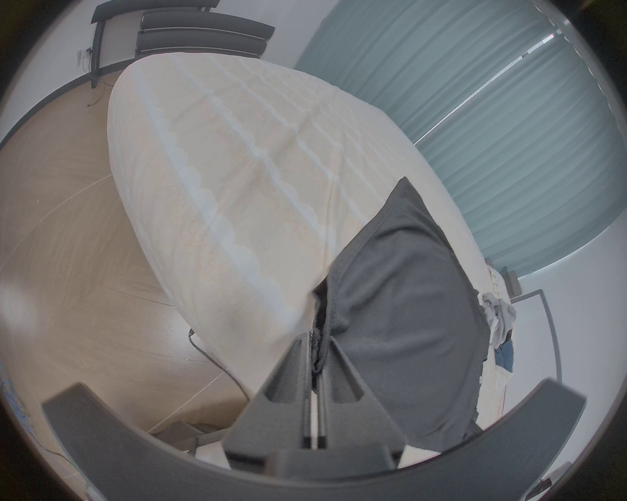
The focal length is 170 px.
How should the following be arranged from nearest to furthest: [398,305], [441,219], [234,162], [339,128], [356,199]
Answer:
[234,162], [398,305], [356,199], [339,128], [441,219]

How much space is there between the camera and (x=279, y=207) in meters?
0.15

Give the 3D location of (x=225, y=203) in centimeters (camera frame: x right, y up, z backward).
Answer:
(-6.9, 3.7, -12.3)

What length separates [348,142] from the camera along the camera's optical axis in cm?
29.6

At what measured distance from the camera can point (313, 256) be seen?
0.15 metres

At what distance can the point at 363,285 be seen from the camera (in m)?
0.15

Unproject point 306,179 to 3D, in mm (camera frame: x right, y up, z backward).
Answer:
(-7, 80, -183)

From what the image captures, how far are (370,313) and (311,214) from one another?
0.360 feet

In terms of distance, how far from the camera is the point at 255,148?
16.0 cm

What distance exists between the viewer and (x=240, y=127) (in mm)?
161

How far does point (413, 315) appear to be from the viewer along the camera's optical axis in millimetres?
174

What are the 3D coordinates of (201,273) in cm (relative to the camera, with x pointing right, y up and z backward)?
(-7.7, -1.6, -10.4)

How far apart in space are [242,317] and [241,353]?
0.097ft

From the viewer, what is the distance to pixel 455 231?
1.737 feet

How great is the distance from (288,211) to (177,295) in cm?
12.2

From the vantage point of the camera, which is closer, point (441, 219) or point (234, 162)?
point (234, 162)

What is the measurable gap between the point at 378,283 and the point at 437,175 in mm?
1697

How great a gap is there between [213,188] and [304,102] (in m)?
0.31

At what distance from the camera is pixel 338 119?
1.081ft

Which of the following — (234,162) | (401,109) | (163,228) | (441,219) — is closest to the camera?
(163,228)

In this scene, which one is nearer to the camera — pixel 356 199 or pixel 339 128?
pixel 356 199

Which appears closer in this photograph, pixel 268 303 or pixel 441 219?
pixel 268 303

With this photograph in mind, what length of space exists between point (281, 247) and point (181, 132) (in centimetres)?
15.7
